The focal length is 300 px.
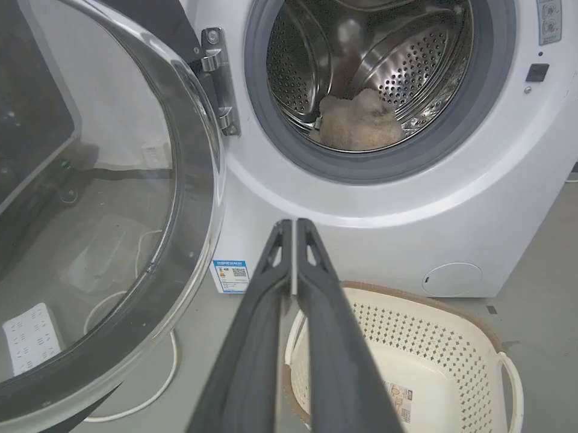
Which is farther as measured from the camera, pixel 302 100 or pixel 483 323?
pixel 302 100

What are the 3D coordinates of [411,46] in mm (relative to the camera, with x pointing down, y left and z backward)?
(-392, -281, -650)

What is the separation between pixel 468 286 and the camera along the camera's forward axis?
1.964ft

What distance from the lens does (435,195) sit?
0.481m

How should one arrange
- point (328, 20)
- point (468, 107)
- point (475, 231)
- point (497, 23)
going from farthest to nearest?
point (328, 20), point (475, 231), point (468, 107), point (497, 23)

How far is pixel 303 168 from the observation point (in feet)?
1.570

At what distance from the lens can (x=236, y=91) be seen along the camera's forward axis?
40.8cm

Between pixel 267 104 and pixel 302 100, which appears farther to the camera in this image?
pixel 302 100

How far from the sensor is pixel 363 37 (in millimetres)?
675

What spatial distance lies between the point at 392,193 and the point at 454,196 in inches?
3.93

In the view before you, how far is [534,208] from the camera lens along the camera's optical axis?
1.505ft

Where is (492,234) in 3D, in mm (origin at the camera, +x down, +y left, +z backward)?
(32, -358, -501)

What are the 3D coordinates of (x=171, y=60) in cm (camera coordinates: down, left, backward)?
(-11.1, 8.4, -20.6)

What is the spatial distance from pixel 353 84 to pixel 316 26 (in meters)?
0.162

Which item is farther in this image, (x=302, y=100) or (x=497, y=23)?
(x=302, y=100)

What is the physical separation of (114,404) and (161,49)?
631mm

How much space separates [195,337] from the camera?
0.644 m

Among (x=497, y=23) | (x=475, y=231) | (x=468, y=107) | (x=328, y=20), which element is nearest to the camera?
(x=497, y=23)

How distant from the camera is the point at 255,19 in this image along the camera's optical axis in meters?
0.349

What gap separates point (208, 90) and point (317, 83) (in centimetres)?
46.4

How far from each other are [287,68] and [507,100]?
0.510 metres

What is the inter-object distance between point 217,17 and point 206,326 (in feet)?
1.924

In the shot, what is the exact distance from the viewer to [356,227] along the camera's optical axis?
0.522m
